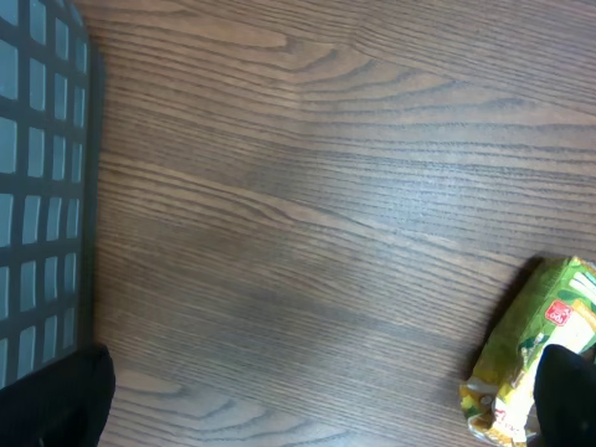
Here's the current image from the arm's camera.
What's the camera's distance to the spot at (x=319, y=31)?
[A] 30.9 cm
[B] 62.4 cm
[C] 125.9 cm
A
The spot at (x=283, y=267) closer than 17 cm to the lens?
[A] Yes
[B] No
B
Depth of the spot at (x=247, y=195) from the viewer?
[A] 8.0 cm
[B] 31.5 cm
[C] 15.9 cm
B
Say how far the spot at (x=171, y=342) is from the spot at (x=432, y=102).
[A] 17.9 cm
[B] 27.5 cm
B
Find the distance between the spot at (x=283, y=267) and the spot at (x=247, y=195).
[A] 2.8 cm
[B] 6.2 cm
B
